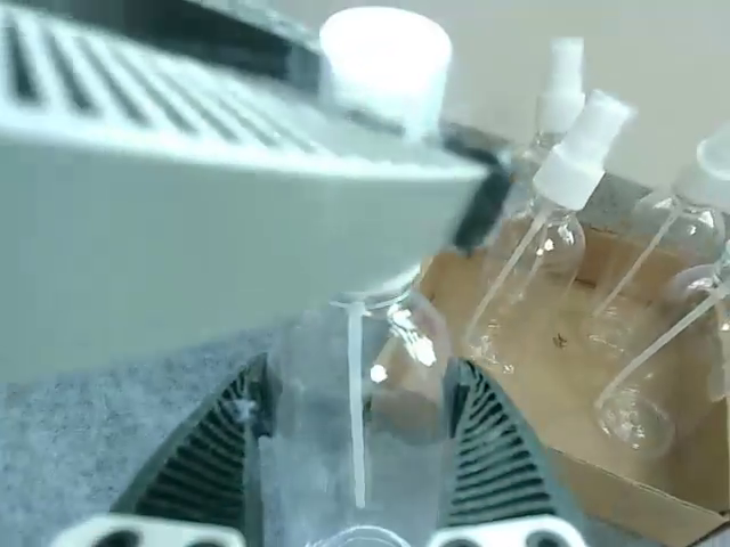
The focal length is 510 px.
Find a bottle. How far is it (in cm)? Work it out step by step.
Position in the image: (533, 259)
Opposite edges: (520, 214), (583, 251)
Span in pixels = sqrt((583 - 520)^2 + (251 - 214)^2) = 73 px
Real span: about 3.1 cm
Depth = focal length * real span / span in pixels = 510 * 3.1 / 73 = 21.7 cm
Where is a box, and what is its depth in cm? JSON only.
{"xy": [670, 498], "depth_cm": 19.3}
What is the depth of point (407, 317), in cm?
10.5
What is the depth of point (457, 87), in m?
0.46
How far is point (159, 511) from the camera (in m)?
0.08
